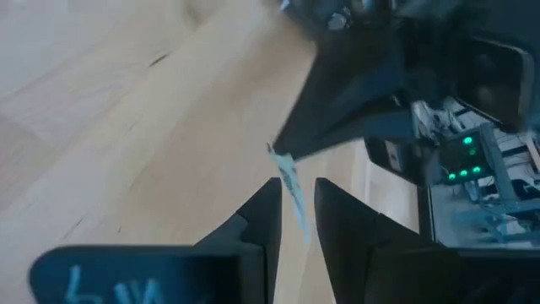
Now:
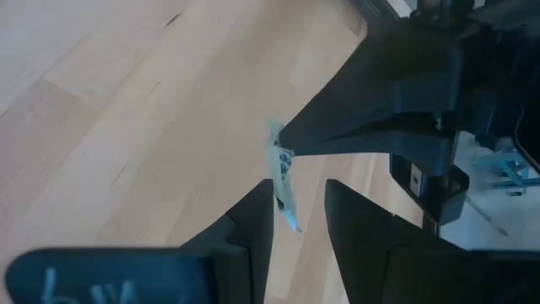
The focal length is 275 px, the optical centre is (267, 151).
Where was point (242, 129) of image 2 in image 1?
[227, 176]
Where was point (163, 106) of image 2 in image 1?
[138, 147]
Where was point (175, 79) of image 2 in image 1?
[155, 119]
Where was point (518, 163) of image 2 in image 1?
[495, 218]
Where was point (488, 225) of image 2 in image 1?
hidden
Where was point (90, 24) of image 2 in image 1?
[65, 57]
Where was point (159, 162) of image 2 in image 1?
[128, 211]
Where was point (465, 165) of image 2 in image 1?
[446, 220]
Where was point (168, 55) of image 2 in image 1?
[149, 94]
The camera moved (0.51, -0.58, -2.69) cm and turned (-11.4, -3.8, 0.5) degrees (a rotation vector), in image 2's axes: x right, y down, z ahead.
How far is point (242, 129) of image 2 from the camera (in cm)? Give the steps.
In image 1: (227, 176)
Lens distortion: small
Without the rotation = (227, 176) rotated by (11.4, 3.8, -0.5) degrees = (245, 121)
Parallax in y = 121 - 129 = -8 px, too small to triangulate
Depth by eye ≈ 29.8 cm
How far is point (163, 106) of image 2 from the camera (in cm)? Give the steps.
In image 1: (138, 147)
Lens distortion: small
Without the rotation = (138, 147) rotated by (11.4, 3.8, -0.5) degrees = (157, 93)
Parallax in y = 93 - 106 = -13 px
Pixels from centre = 93 - 151 = -58 px
Depth = (focal length × move down - pixels from centre × move ahead) / parallax = (275 × (-0.58) - (-58) × (-2.69)) / (-13) = (-159.5 - 156.02) / (-13) = -315.52 / (-13) = 24.3 cm
